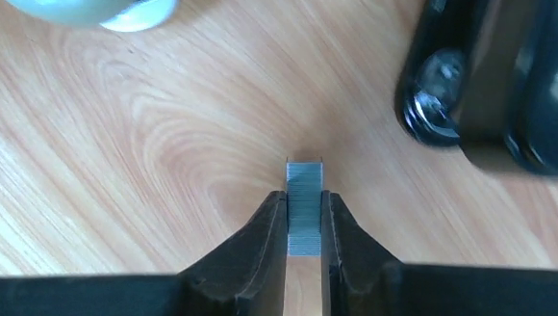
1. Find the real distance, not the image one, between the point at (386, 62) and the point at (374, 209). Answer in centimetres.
Estimated: 5.6 centimetres.
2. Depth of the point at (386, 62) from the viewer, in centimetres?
Roughly 14.1 centimetres.
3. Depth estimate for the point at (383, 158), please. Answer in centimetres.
Roughly 15.1 centimetres from the viewpoint.
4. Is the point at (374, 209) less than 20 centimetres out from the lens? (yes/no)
yes
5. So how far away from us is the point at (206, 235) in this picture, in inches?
Its depth is about 6.4 inches.
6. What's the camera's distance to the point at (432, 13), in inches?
Around 5.1 inches.
